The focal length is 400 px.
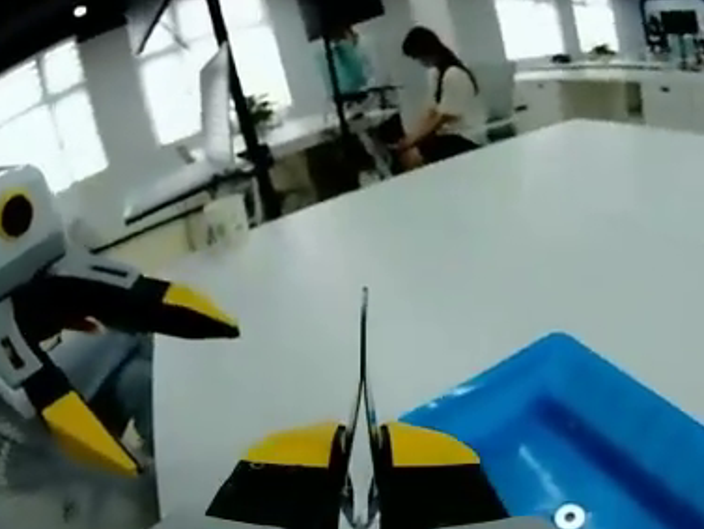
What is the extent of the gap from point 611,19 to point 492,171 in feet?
22.607

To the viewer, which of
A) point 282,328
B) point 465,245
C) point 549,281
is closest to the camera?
point 549,281

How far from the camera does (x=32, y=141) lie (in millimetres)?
3110

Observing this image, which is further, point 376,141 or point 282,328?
point 376,141

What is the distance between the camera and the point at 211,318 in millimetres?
207

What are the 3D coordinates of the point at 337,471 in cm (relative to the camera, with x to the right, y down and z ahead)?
(-0.3, 4.6, 7.8)

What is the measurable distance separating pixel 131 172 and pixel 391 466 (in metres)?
4.452

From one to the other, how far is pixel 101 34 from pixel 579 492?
480.6 centimetres

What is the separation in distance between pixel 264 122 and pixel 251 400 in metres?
2.911

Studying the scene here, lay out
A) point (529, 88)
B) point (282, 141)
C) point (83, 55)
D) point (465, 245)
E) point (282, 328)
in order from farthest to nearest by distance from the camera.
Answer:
point (83, 55) > point (529, 88) > point (282, 141) > point (465, 245) > point (282, 328)

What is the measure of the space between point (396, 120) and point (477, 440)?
234.0cm

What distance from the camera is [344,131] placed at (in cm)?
185.6

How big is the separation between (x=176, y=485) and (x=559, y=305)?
0.349 metres

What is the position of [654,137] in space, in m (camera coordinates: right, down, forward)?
(0.723, -0.287, 0.698)

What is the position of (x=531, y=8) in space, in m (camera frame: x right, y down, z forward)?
(2.519, -3.531, 4.224)

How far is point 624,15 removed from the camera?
4.392 metres

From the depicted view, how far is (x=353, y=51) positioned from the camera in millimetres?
1671

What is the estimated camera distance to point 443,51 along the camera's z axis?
180.3 centimetres

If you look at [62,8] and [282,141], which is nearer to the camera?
[282,141]

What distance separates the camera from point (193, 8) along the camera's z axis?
338.9 cm

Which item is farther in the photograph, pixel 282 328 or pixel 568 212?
pixel 568 212

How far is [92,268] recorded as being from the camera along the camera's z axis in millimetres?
203

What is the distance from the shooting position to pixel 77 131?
3.318 m
